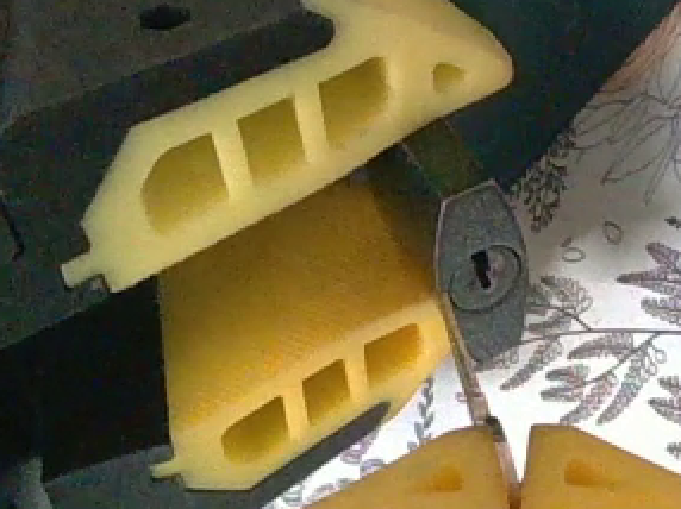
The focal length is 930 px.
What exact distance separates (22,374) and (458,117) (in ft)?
0.26

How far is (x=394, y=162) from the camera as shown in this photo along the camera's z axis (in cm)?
12.7

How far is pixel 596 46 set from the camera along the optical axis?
15.9 centimetres

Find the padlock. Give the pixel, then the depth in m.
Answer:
(477, 269), 0.124 m

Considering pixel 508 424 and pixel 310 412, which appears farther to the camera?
pixel 508 424

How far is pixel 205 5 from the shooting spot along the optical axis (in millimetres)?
108

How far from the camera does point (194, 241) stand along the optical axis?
0.11 m

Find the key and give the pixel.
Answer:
(479, 403)

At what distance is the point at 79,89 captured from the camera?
0.317ft

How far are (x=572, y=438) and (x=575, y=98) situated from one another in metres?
0.10

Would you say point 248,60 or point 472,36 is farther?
point 472,36

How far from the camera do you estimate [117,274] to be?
11.0cm

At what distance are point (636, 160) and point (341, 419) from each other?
0.07m

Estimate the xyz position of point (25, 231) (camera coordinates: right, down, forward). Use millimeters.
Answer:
(-31, -3, 101)

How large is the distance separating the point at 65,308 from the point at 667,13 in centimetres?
11.0

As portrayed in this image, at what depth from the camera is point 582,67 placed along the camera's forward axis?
6.39 inches

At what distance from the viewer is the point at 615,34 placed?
15.7cm

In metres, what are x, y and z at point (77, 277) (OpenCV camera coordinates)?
(-0.028, 0.002, 0.108)

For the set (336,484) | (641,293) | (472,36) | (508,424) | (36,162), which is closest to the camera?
(36,162)
